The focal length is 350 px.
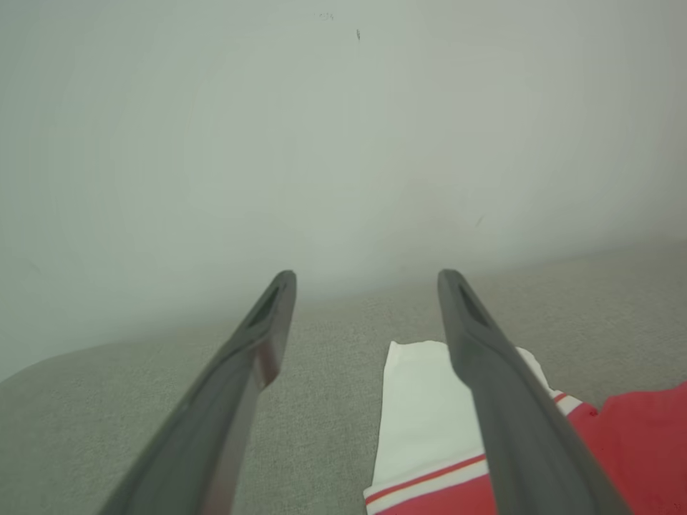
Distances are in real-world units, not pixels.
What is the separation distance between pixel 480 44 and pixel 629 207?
415mm

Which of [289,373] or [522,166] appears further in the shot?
[522,166]

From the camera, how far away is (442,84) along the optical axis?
414 mm

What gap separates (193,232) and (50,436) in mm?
246

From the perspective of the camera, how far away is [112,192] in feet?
1.29

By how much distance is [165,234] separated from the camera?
0.43 metres

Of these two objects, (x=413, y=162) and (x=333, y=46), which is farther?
(x=413, y=162)

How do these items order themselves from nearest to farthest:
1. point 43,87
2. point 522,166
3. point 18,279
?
point 43,87, point 18,279, point 522,166

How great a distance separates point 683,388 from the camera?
23.9 centimetres

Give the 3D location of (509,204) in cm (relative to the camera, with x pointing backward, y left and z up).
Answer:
(-51.8, -25.4, 8.1)

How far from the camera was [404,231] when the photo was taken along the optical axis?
501mm

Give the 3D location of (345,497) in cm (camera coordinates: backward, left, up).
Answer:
(-20.4, -0.1, -14.7)

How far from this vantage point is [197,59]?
1.164 ft

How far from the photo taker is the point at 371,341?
0.32 metres

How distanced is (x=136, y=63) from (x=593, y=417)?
497mm

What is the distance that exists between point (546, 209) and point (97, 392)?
0.62 metres

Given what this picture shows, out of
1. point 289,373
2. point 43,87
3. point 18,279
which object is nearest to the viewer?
point 289,373

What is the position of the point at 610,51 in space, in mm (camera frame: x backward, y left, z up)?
(-433, -351, 273)

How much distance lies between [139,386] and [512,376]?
12.65 inches

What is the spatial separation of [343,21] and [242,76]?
119 millimetres

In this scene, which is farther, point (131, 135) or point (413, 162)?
point (413, 162)

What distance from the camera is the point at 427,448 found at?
227 millimetres

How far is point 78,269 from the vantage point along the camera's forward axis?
0.43 meters
